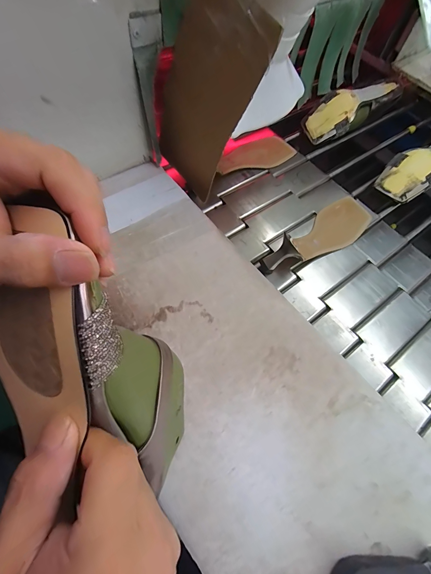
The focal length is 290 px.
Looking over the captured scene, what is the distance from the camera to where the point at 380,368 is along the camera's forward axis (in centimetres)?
40.5

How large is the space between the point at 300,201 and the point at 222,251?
0.762 ft

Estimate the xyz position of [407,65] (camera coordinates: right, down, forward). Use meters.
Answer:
(0.486, -0.561, 0.733)

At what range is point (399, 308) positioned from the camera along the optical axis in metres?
0.456

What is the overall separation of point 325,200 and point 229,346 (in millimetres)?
363

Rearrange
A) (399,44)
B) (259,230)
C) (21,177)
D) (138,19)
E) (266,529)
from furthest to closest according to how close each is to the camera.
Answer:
(399,44) > (259,230) > (138,19) > (266,529) > (21,177)

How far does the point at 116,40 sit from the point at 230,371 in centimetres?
39.4

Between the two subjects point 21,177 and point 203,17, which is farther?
point 203,17

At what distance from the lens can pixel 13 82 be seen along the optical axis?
0.290 meters

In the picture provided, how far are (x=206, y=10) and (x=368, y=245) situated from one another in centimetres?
41.2

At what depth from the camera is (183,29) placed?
0.350 meters

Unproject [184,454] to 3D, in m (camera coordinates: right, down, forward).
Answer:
(-0.032, 0.172, 0.297)

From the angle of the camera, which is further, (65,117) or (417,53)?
(417,53)

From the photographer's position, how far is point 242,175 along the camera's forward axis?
557 millimetres

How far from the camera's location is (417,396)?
15.43 inches

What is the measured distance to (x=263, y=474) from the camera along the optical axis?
0.291 metres

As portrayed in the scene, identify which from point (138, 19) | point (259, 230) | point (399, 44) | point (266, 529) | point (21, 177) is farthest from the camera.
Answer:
point (399, 44)

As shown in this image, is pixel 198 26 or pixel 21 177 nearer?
pixel 21 177

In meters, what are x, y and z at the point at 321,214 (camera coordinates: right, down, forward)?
(0.193, -0.132, 0.527)

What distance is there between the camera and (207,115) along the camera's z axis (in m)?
0.380

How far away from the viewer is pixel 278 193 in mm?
549

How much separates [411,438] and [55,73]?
548 mm

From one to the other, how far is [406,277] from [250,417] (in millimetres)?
363
